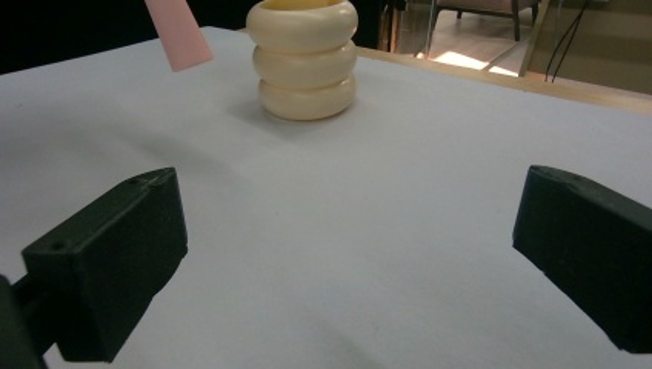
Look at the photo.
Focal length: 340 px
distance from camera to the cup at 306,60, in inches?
11.6 inches
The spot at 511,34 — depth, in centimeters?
305.2 centimeters
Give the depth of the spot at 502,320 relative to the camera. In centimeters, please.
16.1 centimeters
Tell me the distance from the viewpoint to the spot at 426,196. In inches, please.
9.3 inches
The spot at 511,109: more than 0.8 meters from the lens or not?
No
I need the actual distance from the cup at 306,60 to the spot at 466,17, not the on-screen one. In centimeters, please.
410.7 centimeters
